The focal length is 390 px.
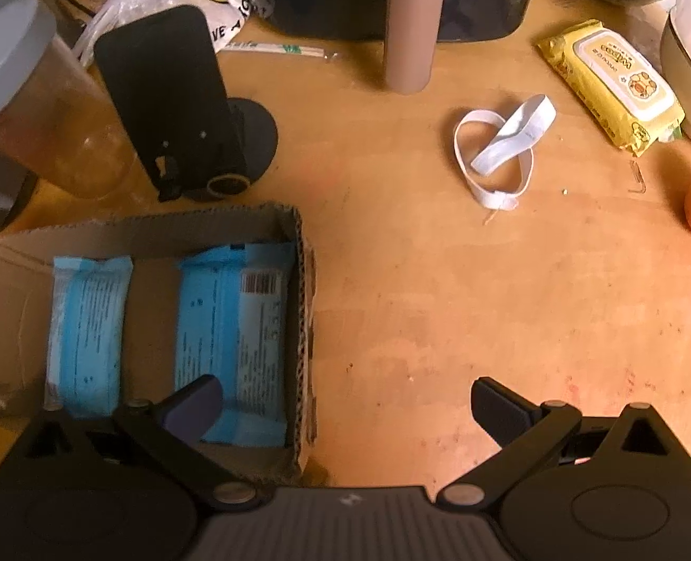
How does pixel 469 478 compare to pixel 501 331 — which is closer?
pixel 469 478

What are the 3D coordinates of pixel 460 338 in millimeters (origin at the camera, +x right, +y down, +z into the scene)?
(74, 37, 244)

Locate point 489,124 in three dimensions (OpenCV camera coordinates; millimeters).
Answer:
(108, -119, 266)

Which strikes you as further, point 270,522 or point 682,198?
point 682,198

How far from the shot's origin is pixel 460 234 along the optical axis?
25.6 centimetres

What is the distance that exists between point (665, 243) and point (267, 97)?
0.353 m

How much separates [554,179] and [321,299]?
199 millimetres

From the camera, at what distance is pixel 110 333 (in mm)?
232

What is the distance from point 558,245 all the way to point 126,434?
11.00 inches

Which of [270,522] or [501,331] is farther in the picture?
[501,331]

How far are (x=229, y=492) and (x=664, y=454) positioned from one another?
0.287ft

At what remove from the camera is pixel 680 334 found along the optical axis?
0.238 meters

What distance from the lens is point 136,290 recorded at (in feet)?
0.810

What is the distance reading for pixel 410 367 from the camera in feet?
0.794

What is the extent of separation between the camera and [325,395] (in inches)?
9.37

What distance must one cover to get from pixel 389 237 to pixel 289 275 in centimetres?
7.3

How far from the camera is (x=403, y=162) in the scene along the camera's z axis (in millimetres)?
266

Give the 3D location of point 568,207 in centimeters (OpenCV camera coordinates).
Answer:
(16.9, -5.7, 25.9)

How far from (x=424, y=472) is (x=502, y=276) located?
0.463 feet

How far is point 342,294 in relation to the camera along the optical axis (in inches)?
9.84

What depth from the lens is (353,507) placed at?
0.174 ft
